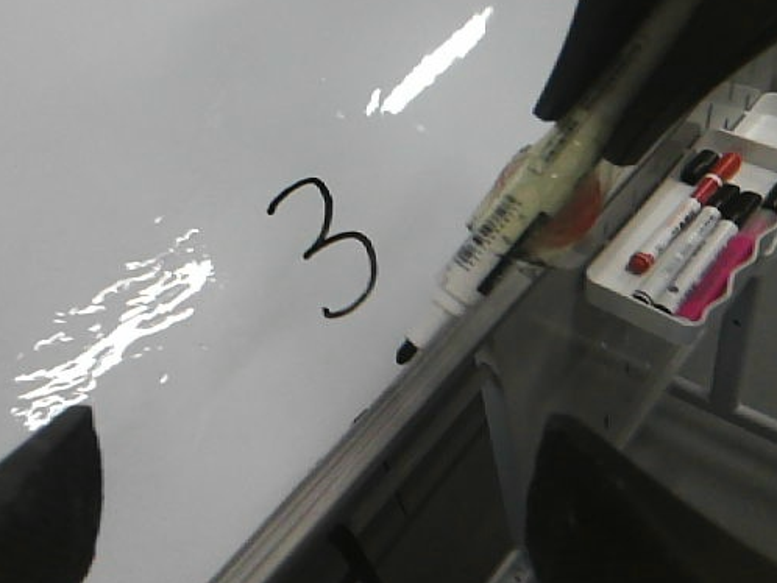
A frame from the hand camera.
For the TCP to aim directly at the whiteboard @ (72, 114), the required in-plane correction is 9.7 cm to the left and 1.2 cm up.
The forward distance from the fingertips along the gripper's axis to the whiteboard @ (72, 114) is 21.8 cm.
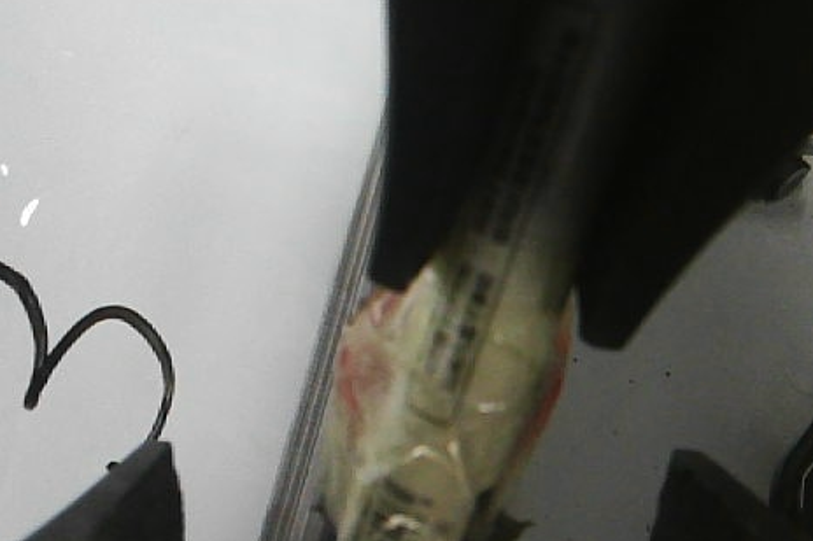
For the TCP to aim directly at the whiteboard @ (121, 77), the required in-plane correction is 7.9 cm to the left and 3.6 cm up.
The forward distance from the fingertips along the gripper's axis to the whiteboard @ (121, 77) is 14.4 cm.
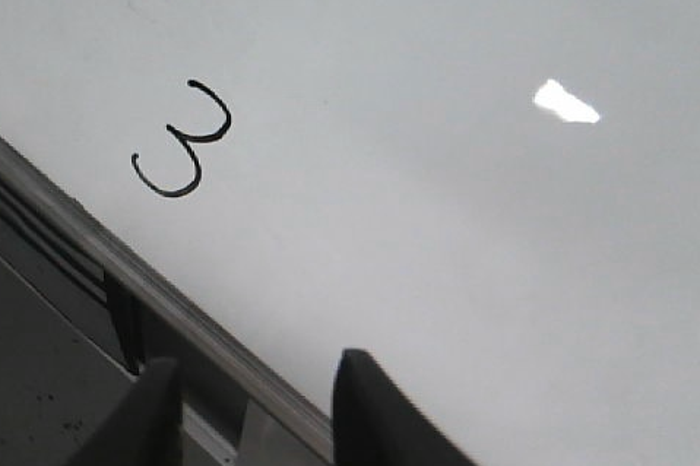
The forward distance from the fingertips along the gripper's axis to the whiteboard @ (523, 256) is 16.9 cm.
